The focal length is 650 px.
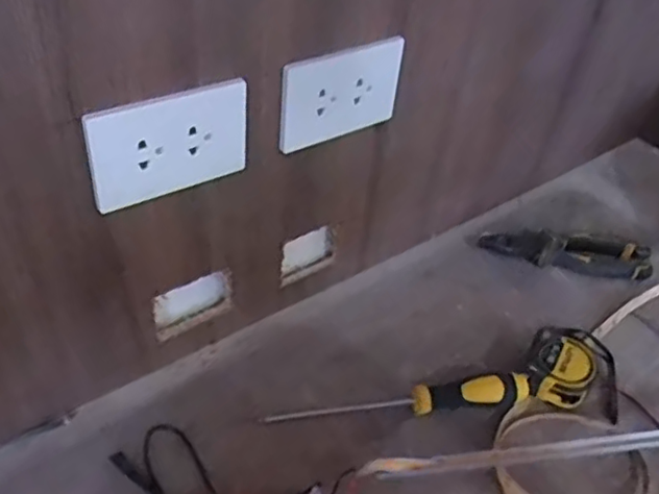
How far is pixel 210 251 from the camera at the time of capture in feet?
1.850

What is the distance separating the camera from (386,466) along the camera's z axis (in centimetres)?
52.7

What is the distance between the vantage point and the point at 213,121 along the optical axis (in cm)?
47.8

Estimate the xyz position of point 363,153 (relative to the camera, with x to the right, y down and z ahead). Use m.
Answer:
(0.032, -0.089, 0.618)

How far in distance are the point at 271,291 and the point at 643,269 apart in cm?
44.4

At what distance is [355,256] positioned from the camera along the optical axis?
707mm

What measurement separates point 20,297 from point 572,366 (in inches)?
19.04

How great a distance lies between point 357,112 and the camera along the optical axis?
0.570m

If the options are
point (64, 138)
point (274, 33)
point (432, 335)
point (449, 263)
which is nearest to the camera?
point (64, 138)

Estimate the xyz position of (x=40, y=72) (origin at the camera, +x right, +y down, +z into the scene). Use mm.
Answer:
(-173, -104, 388)

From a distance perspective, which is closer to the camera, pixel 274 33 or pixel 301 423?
pixel 274 33

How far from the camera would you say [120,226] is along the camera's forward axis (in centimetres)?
49.0

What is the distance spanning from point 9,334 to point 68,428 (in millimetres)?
120

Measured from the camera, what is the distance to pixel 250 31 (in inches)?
18.06

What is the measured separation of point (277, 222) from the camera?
0.602 metres

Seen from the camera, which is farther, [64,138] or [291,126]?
[291,126]

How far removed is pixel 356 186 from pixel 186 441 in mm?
286

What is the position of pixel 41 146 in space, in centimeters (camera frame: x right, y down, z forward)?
(-18.5, -6.4, 41.6)

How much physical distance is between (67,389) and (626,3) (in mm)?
779

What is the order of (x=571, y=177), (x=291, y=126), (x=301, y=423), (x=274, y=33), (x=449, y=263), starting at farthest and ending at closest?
(x=571, y=177) > (x=449, y=263) > (x=301, y=423) > (x=291, y=126) > (x=274, y=33)

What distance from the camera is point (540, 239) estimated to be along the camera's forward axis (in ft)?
2.548

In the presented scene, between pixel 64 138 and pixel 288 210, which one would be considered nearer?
pixel 64 138

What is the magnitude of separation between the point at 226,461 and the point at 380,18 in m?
0.393
